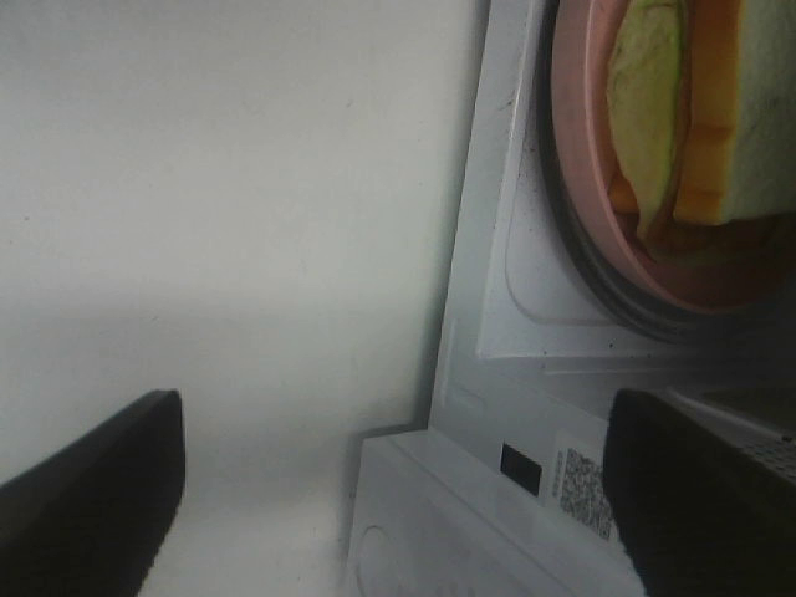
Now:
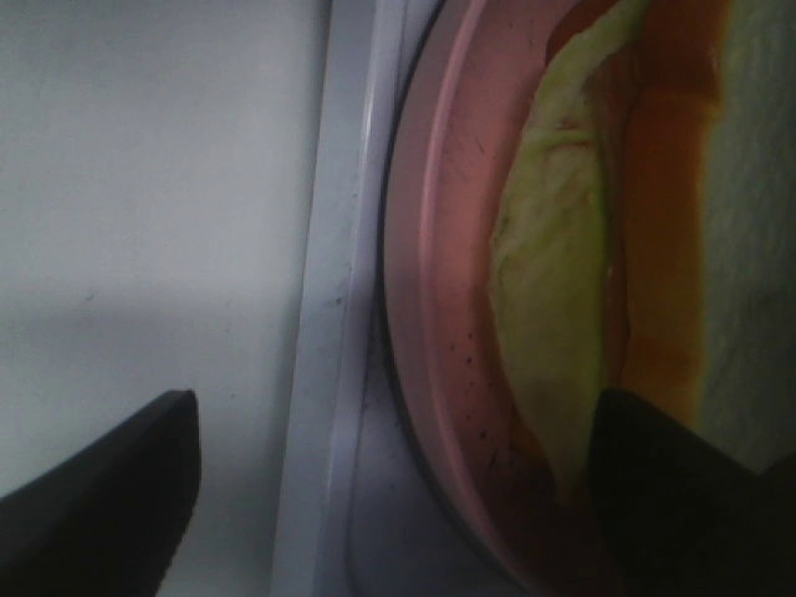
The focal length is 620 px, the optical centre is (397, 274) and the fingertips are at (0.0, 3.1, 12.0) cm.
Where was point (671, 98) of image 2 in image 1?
out of view
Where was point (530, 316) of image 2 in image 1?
[631, 111]
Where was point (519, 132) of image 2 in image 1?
out of view
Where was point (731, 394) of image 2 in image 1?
[755, 151]
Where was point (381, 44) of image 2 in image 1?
out of view
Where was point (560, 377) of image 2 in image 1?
[646, 150]
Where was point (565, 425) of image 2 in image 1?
[649, 180]
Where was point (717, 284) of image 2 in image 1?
[746, 83]
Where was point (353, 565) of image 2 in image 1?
[507, 275]
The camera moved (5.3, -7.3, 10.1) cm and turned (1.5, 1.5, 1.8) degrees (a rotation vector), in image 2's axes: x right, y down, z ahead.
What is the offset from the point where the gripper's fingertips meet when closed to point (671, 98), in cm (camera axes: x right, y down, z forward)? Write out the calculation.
In image 1: out of view, so can't triangulate
Estimated depth ≈ 14.5 cm
Right of the camera = (x - centre x) × depth / focal length = (671 - 397) × 14.5 / 620 = 6.4 cm
Down from the camera = (y - centre y) × depth / focal length = (98 - 274) × 14.5 / 620 = -4.1 cm
From the fingertips = (right, down, depth) - fingertips = (6.4, -4.1, 14.5) - (0.0, 3.1, 12.0) = (6.4, -7.2, 2.5) cm
Between the fingers? no
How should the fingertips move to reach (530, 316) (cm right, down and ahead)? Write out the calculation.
In image 1: (631, 111)
Lens distortion: small
With the camera's turn undone = (631, 111) rotated by (-1.5, -1.5, -1.8) degrees = (606, 123)
Disparity in y = 123 - 316 = -193 px
Pixels from centre = 123 - 274 = -151 px
Depth = (focal length × move down - pixels from centre × move ahead) / disparity = (620 × (-7.3) - (-151) × 10.1) / (-193) = (-4526 - (-1525.1)) / (-193) = -3000.9 / (-193) = 15.5 cm
Right of the camera = (x - centre x) × depth / focal length = (530 - 397) × 15.5 / 620 = 3.3 cm
Down from the camera = (y - centre y) × depth / focal length = (316 - 274) × 15.5 / 620 = 1.1 cm
From the fingertips = (right, down, depth) - fingertips = (3.3, 1.1, 15.5) - (0.0, 3.1, 12.0) = (3.3, -2.0, 3.5) cm
Between the fingers? no
